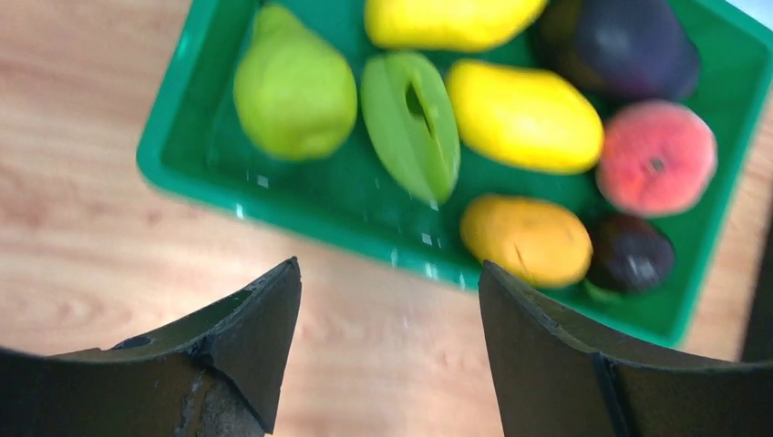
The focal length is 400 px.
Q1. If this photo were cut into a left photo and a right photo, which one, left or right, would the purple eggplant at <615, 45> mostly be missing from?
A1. Left.

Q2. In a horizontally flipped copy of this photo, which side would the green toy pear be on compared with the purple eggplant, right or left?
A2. Right.

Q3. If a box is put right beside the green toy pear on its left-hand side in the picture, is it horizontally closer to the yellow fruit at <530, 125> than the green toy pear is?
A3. No.

